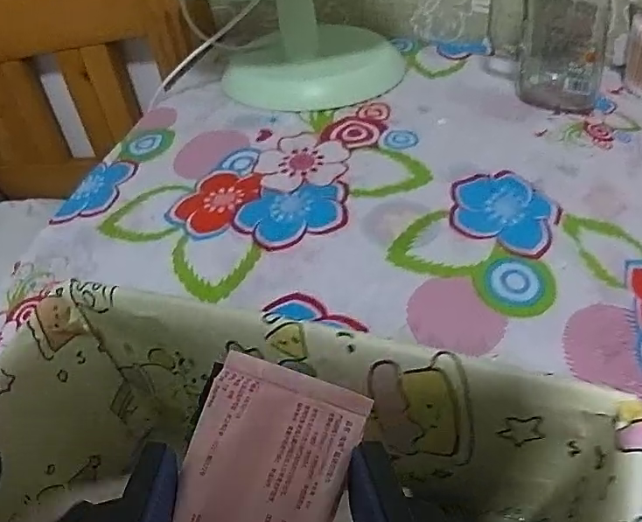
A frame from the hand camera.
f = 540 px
Estimate depth: the spot at [411, 80].

47.8 centimetres

Going by depth from the camera, is the spot at [250, 137] the nearer one relative to the spot at [191, 458]? (yes/no)

no

distance from camera to the spot at [135, 503]?

8.8 centimetres

So how far is the spot at [135, 503] from the spot at [603, 211]?

34.1 centimetres

What's the z-distance of the spot at [360, 235] from the camera?

32.8 centimetres

What's the camera depth reading for the spot at [603, 211]?

33.0 centimetres

depth from camera for the spot at [82, 156]

78.6 centimetres

distance from the spot at [82, 156] to the spot at [411, 80]?

55.1 centimetres

